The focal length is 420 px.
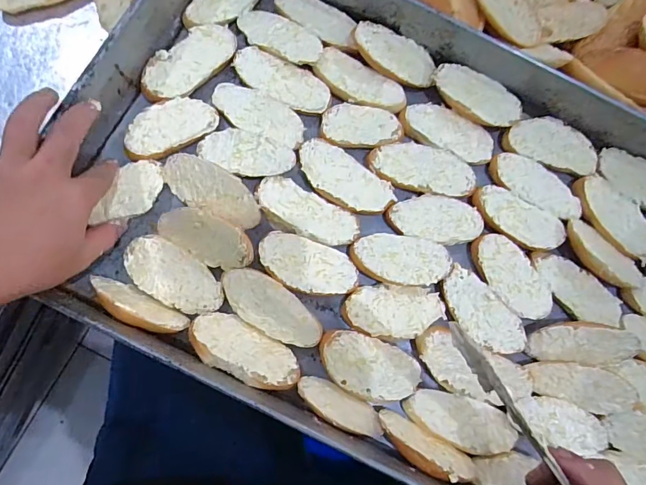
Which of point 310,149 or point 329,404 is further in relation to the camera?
point 310,149

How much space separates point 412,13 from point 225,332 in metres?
0.329

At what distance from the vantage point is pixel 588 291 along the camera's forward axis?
388 mm

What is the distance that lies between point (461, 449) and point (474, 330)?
9.9 centimetres

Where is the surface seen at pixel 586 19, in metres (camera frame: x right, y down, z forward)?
(0.260, -0.220, 0.410)

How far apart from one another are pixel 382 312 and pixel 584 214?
0.217 m

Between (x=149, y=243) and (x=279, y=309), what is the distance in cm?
12.4

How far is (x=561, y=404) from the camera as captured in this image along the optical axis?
360 mm

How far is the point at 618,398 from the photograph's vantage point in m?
0.355

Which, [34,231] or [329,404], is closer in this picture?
[34,231]

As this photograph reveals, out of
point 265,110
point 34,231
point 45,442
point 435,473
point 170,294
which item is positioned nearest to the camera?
point 34,231

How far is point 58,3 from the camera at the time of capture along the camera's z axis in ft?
1.349

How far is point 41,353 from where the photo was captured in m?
0.828

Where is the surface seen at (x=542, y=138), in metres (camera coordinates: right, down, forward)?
(0.213, -0.101, 0.407)

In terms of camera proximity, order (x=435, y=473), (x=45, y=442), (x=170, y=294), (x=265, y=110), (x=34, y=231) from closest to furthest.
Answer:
1. (x=34, y=231)
2. (x=435, y=473)
3. (x=170, y=294)
4. (x=265, y=110)
5. (x=45, y=442)

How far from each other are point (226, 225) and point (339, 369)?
153 mm

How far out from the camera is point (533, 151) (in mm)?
408

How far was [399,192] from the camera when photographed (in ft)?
1.279

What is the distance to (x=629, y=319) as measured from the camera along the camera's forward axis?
38.9 cm

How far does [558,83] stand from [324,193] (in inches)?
9.22

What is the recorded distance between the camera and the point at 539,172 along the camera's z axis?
405 mm

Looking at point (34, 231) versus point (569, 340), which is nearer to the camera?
point (34, 231)

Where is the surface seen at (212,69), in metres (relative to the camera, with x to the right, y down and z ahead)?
(-0.103, -0.162, 0.397)
